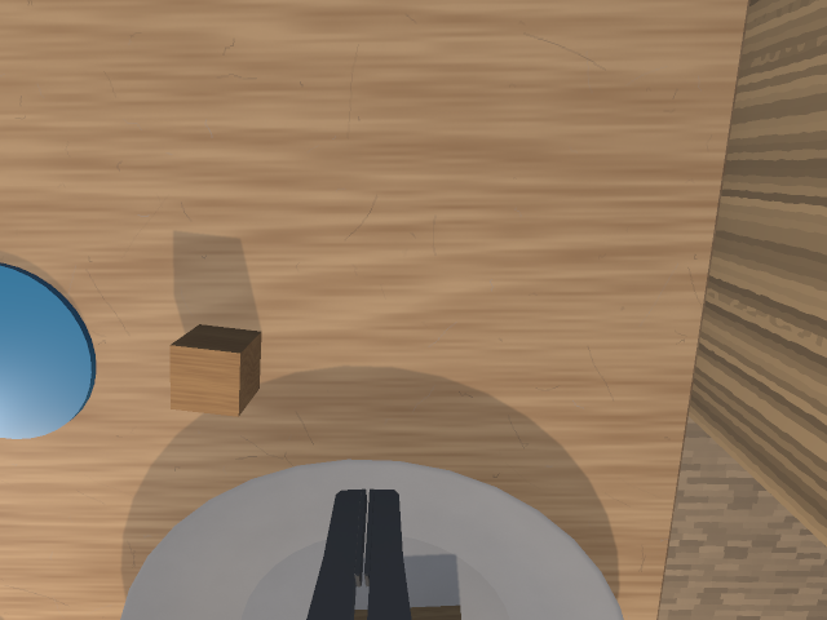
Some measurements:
Straight-line range from the fingertips to the coaster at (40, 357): 21.7 cm.
The horizontal offset in the image from the tool tip to the cube at (215, 370) is 7.4 cm left.
The side of the gripper that the spot at pixel (231, 344) is on is the left.
